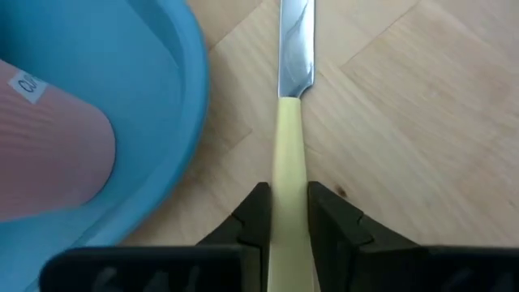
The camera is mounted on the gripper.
Horizontal and vertical move so the jaws point at the tray at <175, 66> in centimeters? Number only. Use signs: + is right and up.
-5.1, +4.8
If I want the fingers aimed exactly at the yellow-handled knife at <289, 122>, how do I shift them without going forward in centimeters? Number only. Use signs: + is right and up.
+0.1, +3.0
How far must you still advance to be level with the tray at <175, 66> in centimeters? Number only.
3.5
